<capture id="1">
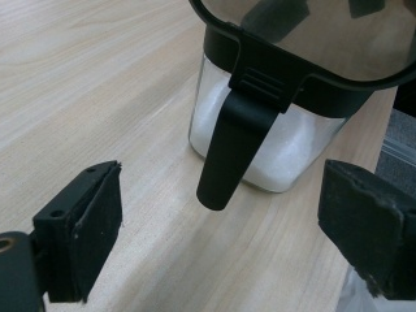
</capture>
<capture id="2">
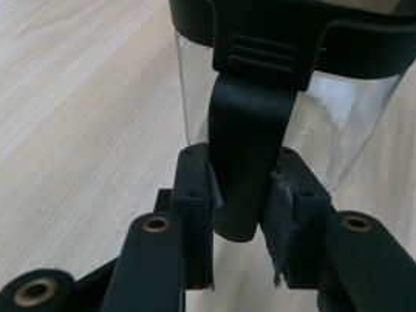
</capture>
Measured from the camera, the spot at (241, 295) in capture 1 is 0.130 m away.
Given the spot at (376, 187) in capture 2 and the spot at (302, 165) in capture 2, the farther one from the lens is the spot at (376, 187) in capture 2.
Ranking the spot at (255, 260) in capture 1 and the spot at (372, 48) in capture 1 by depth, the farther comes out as the spot at (255, 260) in capture 1.
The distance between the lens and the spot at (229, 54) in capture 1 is 0.107 m.
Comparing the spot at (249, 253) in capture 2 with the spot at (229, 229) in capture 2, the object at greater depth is the spot at (249, 253) in capture 2.
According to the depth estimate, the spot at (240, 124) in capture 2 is 0.067 m from the camera.
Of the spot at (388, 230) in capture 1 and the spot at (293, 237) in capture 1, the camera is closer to the spot at (388, 230) in capture 1.
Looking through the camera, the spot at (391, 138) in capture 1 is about 1.157 m away.
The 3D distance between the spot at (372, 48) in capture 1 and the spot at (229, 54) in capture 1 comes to 0.049 m.
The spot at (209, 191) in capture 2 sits 0.078 m from the camera.
